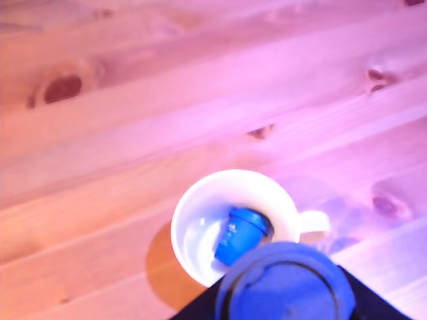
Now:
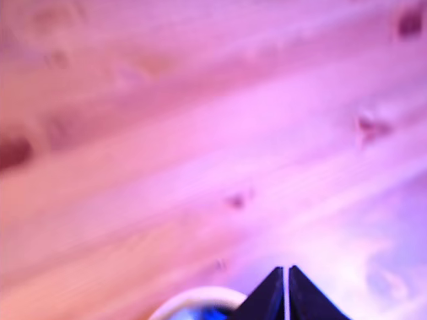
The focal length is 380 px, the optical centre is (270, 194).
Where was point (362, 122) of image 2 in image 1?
[371, 73]
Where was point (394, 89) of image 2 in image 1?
[400, 47]
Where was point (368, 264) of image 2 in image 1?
[375, 189]
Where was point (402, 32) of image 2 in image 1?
[407, 2]
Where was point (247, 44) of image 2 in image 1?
[269, 7]
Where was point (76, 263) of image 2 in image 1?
[118, 175]
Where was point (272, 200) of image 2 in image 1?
[289, 134]
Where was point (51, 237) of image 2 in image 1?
[96, 154]
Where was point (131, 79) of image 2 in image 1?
[168, 32]
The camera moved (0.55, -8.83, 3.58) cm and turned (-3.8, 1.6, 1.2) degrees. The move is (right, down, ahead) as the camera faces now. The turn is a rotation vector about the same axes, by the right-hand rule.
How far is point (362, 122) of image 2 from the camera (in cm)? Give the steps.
Same point in image 1: (371, 73)
Lens distortion: small
Without the rotation = (371, 73) rotated by (3.8, -1.6, -1.2) degrees = (359, 44)
Parallax in y = 44 - 122 = -78 px
Pixels from centre = 44 - 194 = -150 px
Depth = (focal length * move down - pixels from centre * move ahead) / parallax = (380 * (-8.83) - (-150) * 3.58) / (-78) = (-3355.4 - (-537)) / (-78) = -2818.4 / (-78) = 36.1 cm
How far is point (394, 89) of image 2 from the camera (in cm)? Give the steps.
Same point in image 1: (400, 47)
Lens distortion: small
Without the rotation = (400, 47) rotated by (3.8, -1.6, -1.2) degrees = (388, 16)
Parallax in y = 16 - 89 = -73 px
Pixels from centre = 16 - 194 = -178 px
Depth = (focal length * move down - pixels from centre * move ahead) / parallax = (380 * (-8.83) - (-178) * 3.58) / (-73) = (-3355.4 - (-637.24)) / (-73) = -2718.16 / (-73) = 37.2 cm
